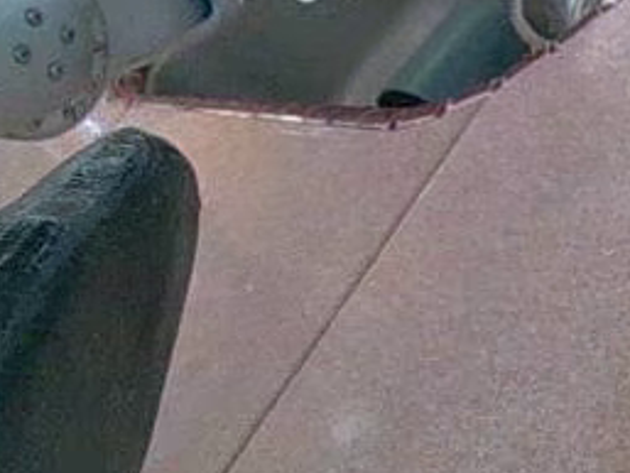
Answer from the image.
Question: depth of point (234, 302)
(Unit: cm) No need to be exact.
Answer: 32

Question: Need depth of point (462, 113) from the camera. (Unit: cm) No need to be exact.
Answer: 29

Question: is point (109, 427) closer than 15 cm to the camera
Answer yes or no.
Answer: Yes

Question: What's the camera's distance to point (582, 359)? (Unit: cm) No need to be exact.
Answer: 20

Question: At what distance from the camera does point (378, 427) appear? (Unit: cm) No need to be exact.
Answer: 23

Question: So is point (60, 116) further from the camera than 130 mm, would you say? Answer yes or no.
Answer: Yes

